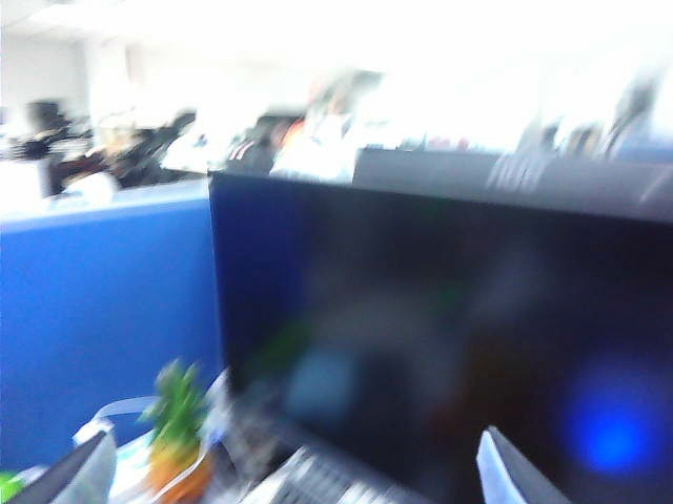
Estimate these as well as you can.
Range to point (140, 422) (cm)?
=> 82.6 centimeters
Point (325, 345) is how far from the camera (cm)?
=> 58.5 centimeters
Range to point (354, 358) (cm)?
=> 55.5 centimeters
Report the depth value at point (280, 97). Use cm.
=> 458.7 centimeters
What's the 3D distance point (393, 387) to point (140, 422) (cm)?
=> 52.4 centimeters
